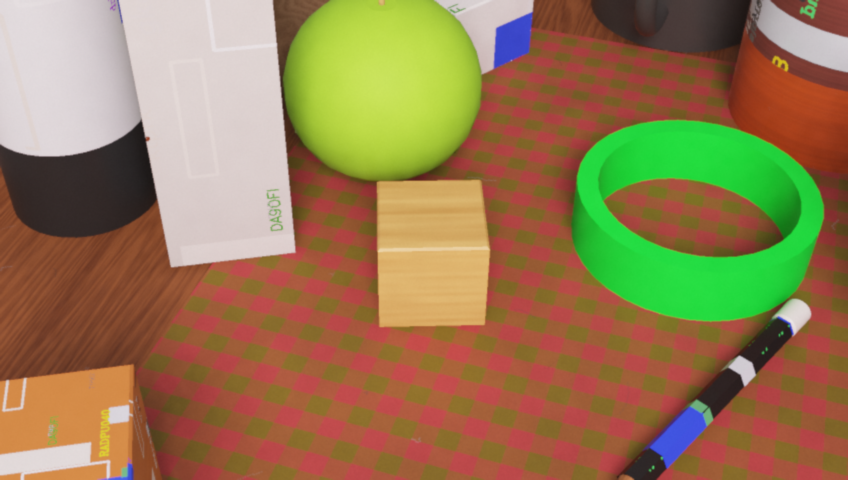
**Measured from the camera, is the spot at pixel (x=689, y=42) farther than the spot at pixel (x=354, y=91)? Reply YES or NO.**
YES

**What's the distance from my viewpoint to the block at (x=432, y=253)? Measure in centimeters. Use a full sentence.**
The estimated depth of the block at (x=432, y=253) from the camera is 36.4 cm.

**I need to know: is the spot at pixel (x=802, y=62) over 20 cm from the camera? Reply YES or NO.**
YES

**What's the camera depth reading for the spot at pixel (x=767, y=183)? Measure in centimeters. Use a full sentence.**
The camera's distance to the spot at pixel (x=767, y=183) comes out to 43.2 cm.

